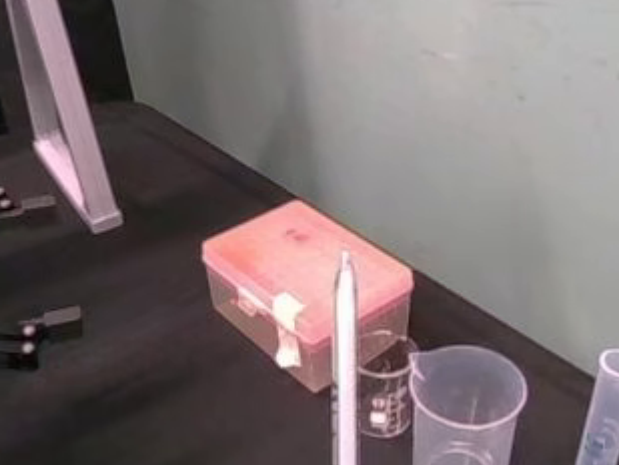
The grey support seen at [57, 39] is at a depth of 23.1 in.
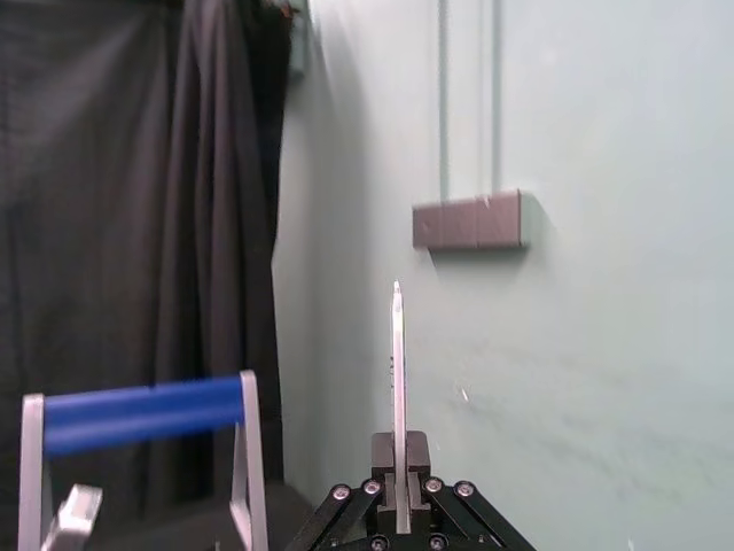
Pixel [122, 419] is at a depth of 24.5 in.
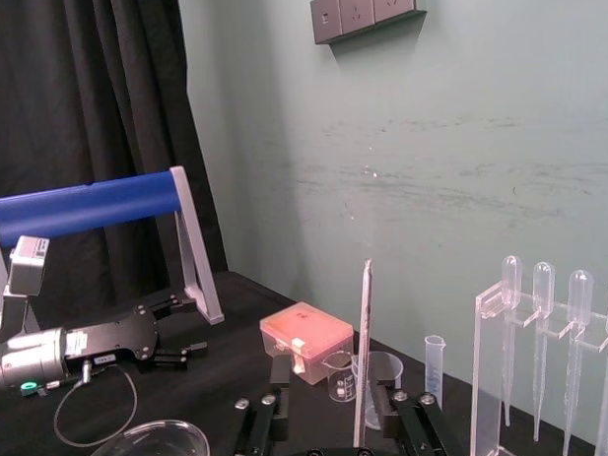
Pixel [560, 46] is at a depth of 20.9 in.
